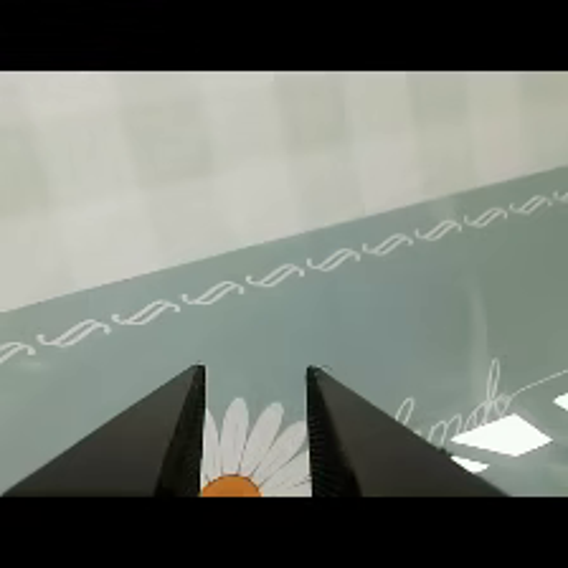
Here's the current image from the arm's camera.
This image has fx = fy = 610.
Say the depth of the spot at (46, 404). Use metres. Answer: Its depth is about 0.275 m.
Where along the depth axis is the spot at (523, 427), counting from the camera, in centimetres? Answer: Maybe 37.3 cm.
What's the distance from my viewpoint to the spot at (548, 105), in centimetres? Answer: I'd estimate 36.0 cm.
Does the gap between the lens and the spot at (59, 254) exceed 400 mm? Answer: No.
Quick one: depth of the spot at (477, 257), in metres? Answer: 0.351 m from the camera.
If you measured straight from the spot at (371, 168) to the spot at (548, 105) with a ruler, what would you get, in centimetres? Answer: Around 12.6 cm.
